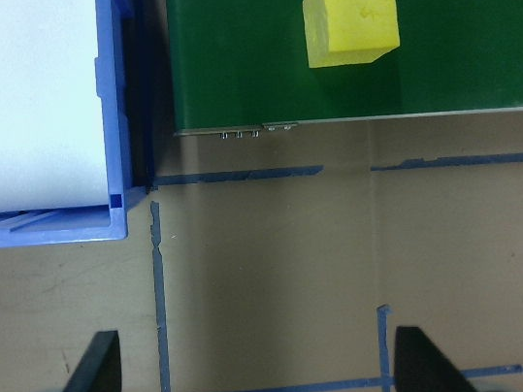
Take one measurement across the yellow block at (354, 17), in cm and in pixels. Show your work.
Physical size ≈ 7.4 cm
Edges: (305, 22), (396, 13)
Size in pixels = √((396 - 305)² + (22 - 13)²) = 91 px
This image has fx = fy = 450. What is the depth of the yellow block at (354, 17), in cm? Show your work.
Depth = focal length × physical size / size in pixels = 450 × 7.4 / 91 = 36.6 cm
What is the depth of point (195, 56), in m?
0.403
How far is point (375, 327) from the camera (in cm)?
48.7
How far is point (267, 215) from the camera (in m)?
0.481
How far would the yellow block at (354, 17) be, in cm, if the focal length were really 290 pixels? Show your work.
Depth = focal length × physical size / size in pixels = 290 × 7.4 / 91 = 23.6 cm
